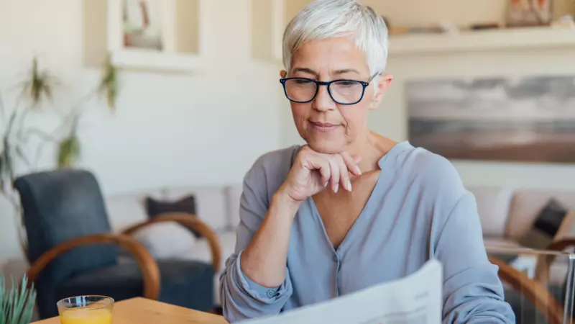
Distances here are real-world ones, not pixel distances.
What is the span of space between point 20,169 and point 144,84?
1075mm

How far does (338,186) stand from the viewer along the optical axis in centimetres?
142

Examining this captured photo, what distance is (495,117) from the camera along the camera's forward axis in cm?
508

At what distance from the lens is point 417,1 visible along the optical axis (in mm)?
5320

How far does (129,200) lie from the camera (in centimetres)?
430

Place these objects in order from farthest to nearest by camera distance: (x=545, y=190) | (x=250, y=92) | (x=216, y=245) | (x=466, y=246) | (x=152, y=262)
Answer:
(x=250, y=92) → (x=545, y=190) → (x=216, y=245) → (x=152, y=262) → (x=466, y=246)

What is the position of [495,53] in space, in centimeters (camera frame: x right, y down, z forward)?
(147, -76, 506)

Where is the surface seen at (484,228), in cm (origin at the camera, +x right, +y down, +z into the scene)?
(133, 45, 486)

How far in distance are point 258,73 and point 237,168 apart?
2.59 feet

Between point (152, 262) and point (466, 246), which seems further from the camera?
point (152, 262)

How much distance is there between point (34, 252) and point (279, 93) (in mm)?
3128

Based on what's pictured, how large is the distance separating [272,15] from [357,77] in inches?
173

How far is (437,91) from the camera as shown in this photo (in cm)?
527

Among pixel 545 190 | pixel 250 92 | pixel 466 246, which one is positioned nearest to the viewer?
pixel 466 246

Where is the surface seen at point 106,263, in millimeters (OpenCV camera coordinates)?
(-880, 490, 3479)

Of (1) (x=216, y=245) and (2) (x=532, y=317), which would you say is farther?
(1) (x=216, y=245)

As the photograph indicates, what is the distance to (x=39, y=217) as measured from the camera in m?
3.15

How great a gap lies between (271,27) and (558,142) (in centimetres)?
228

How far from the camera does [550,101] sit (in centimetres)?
491

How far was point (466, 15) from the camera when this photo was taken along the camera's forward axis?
17.0 ft

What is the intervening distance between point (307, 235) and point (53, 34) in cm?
318

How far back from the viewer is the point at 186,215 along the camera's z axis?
149 inches
